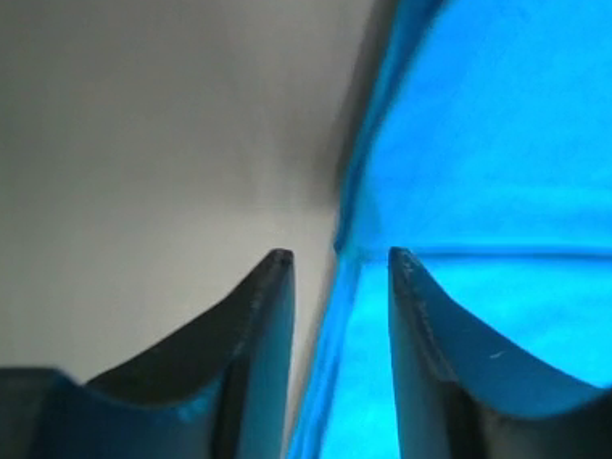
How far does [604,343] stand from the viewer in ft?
0.700

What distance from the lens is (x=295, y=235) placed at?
0.559 ft

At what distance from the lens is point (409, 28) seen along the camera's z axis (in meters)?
0.133

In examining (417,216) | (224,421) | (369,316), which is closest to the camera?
(224,421)

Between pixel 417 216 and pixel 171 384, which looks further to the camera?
pixel 417 216

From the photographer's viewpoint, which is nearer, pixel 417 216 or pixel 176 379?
pixel 176 379

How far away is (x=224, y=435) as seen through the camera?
6.8 cm

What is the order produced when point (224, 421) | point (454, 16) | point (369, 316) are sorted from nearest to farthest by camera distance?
point (224, 421), point (454, 16), point (369, 316)

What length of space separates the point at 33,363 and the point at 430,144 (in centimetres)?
13.1

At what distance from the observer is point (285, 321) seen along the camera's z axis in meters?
0.124

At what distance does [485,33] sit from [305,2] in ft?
0.134

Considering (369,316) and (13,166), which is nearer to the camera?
(13,166)

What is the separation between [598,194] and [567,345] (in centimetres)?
6.4

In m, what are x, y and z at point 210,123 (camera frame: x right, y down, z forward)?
(-0.022, -0.025, 0.145)

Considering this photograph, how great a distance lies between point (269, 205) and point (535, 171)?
0.070 m

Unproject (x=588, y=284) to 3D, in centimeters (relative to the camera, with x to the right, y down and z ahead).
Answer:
(8.7, 1.7, 19.1)

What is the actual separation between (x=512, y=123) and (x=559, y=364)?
10.5 centimetres

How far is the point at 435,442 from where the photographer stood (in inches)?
2.75

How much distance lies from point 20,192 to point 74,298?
0.037 m

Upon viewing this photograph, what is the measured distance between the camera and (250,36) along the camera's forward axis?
13.2cm

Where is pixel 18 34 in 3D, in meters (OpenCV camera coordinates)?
(-0.058, -0.039, 0.126)

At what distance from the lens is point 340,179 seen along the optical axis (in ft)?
0.525

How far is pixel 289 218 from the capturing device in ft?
0.545
